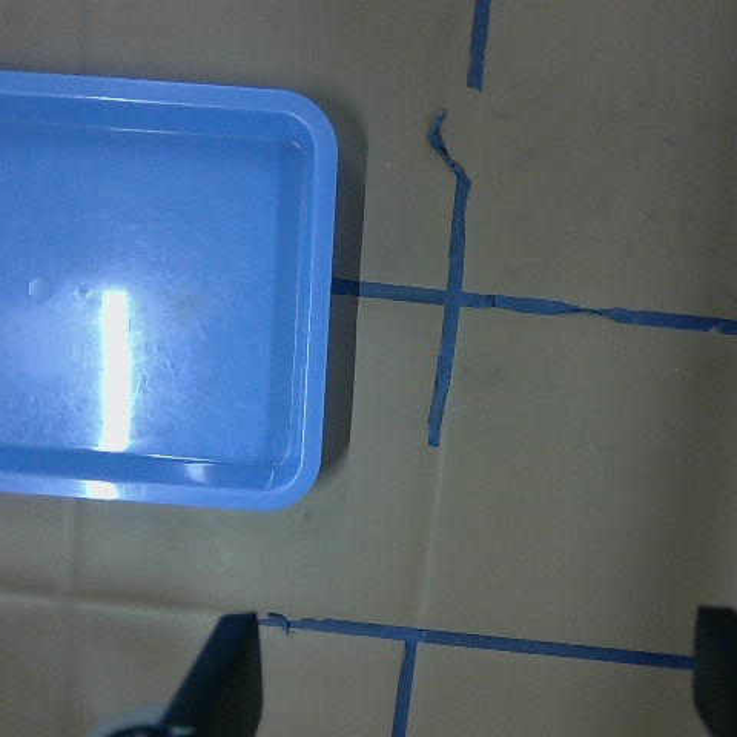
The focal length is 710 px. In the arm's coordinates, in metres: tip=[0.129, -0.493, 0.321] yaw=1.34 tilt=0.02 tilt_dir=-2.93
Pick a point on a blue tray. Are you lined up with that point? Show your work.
Blue tray: pixel (129, 234)
Spot straight below the gripper: (445, 419)
Gap right in the image ~ -0.208 m
Gap up in the image ~ 0.127 m
Image right, in the arm's axes = (cos(yaw), sin(yaw)) = (cos(1.34), sin(1.34)) = (0.229, 0.973)
Image up, in the arm's axes = (-sin(yaw), cos(yaw)) = (-0.973, 0.229)
Move = gap right * image right + gap up * image up = -0.208 * (0.229, 0.973) + 0.127 * (-0.973, 0.229) = (-0.171, -0.173) m
Goal = tip + move = (0.129, -0.493) + (-0.171, -0.173) = (-0.042, -0.666) m
Length of the move = sqrt((-0.171)**2 + (-0.173)**2) = 0.243 m
Lined up (within 0.02 m)? 0.243 >= 0.02, so no
